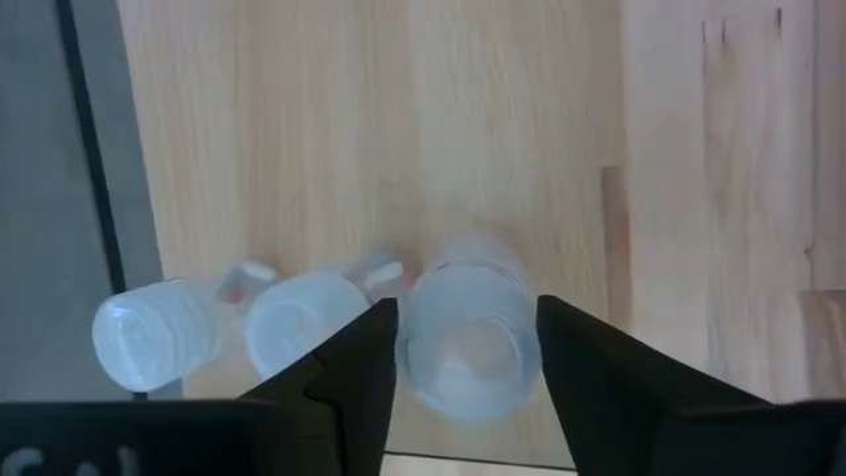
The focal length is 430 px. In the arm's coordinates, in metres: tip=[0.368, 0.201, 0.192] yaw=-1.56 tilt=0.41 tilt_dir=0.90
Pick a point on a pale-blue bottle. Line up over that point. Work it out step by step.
Pale-blue bottle: pixel (465, 347)
Where the gripper would land: (466, 316)
Gap right in the picture ≈ 0.003 m
Gap up in the picture ≈ -0.003 m
Picture right, in the arm's axes = (cos(yaw), sin(yaw)) = (cos(-1.56), sin(-1.56)) = (0.011, -1.000)
Picture up, in the arm's axes = (-sin(yaw), cos(yaw)) = (1.000, 0.011)
Move = gap right × picture right + gap up × picture up = 0.003 × (0.011, -1.000) + (-0.003) × (1.000, 0.011) = (-0.003, -0.003) m
New position = tip + move = (0.368, 0.201) + (-0.003, -0.003) = (0.365, 0.198) m
Distance to move = √((-0.003)² + (-0.003)²) = 0.004 m
Lined up before the move (within 0.02 m)? 0.004 < 0.02, so yes
